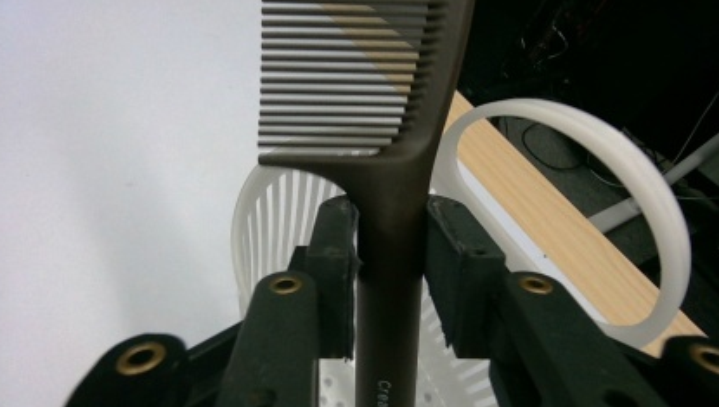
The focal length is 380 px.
shallower of point (310, 281) and point (484, 89): point (310, 281)
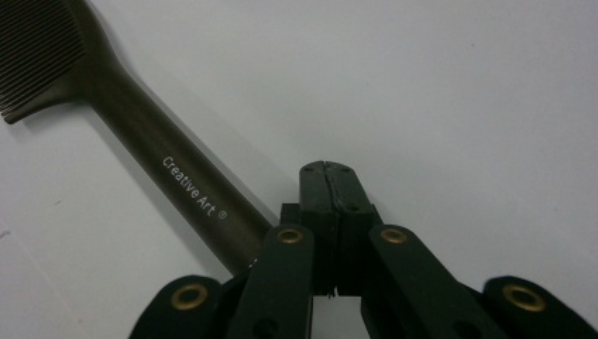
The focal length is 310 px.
shallower of point (446, 24) and point (288, 164): point (288, 164)
